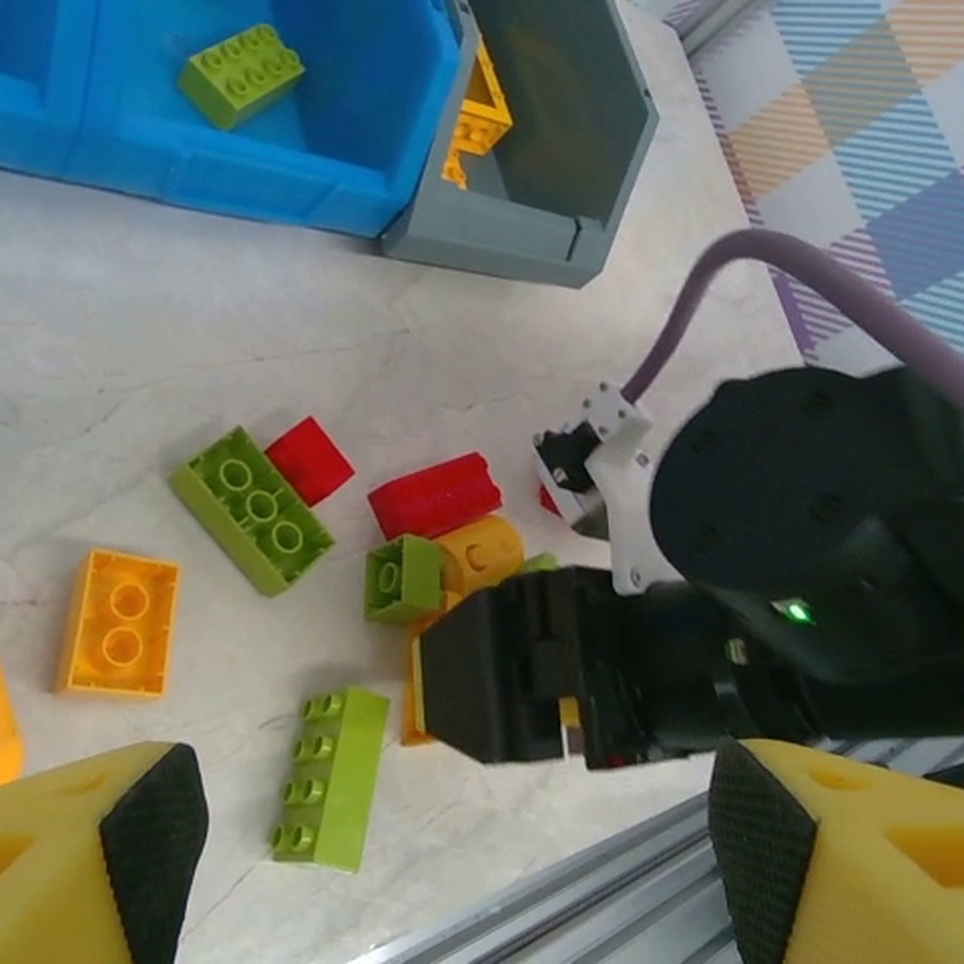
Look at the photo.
(1) If the green brick at (248, 71) had to be moved to sit on the centre marker, should it go left or right?
A. left
B. right
Solution: B
(2) Suppose the small red plastic brick at (306, 456) gets bumped rightward in the photo. Does that move it toward the centre?
A. yes
B. no
Solution: A
(3) If the robot must leave behind whichever item appears nearer the bottom of the photo, which of the green brick at (248, 71) or the small red plastic brick at (306, 456) does it take?
A. the green brick
B. the small red plastic brick
Solution: A
(4) If the gripper is at the image centre, which way, left or right, must it move in the image to get away from the green brick at (248, 71)?
A. right
B. left
Solution: A
